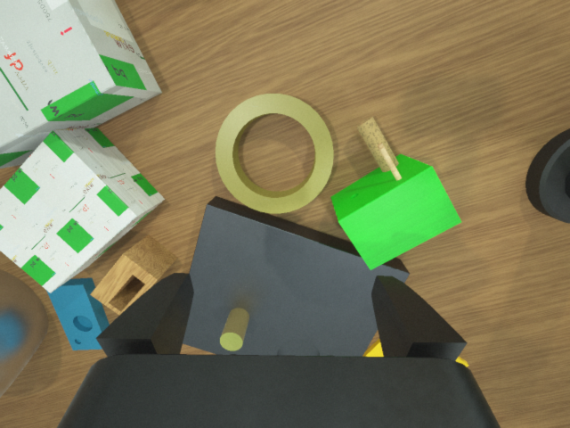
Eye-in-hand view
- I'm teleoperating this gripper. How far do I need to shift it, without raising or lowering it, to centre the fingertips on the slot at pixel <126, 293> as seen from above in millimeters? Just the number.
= 189
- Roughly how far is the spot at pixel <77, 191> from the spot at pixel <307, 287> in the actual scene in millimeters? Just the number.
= 229
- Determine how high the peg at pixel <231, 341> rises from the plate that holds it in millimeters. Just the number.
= 37
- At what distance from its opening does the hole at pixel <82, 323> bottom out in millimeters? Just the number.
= 7
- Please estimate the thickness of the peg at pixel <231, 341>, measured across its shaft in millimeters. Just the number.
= 23
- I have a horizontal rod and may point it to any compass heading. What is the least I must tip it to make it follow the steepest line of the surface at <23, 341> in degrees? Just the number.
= 78
